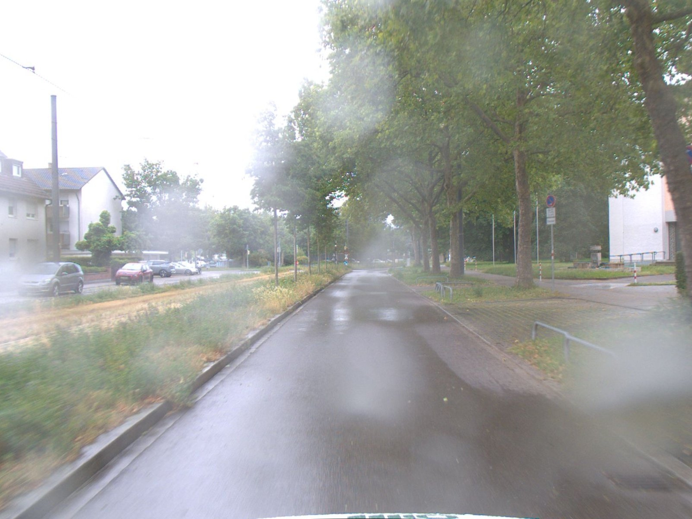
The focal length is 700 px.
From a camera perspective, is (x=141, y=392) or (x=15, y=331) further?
(x=15, y=331)

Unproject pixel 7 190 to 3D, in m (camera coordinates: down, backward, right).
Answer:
(-4.42, -47.89, -22.89)

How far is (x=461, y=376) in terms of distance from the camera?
915 centimetres

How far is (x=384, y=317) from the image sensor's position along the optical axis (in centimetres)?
1724

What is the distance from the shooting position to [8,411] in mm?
4902

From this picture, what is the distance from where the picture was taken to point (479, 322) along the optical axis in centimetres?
1563

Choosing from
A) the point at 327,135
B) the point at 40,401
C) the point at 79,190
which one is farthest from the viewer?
the point at 79,190

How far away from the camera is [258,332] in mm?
13324

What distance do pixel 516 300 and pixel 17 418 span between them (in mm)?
19103

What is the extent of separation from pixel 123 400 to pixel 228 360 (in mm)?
3541

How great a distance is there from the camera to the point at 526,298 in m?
23.0

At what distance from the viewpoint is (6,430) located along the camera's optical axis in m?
5.05

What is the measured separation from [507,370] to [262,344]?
4491 millimetres

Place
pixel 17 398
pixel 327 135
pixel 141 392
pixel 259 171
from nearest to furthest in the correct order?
pixel 17 398 < pixel 141 392 < pixel 259 171 < pixel 327 135

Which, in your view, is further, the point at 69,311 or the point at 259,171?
the point at 259,171

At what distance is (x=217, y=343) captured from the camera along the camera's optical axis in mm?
10339

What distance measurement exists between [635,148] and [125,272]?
37.9 metres

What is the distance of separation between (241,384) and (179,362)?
4.55ft

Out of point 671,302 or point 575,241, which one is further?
point 575,241

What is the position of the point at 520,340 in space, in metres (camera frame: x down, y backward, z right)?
(1.38, -12.37, 3.11)

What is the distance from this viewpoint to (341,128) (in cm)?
3474

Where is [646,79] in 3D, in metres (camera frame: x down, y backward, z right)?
(-3.04, -12.24, 5.34)

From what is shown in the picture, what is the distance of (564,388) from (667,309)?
16.7 ft
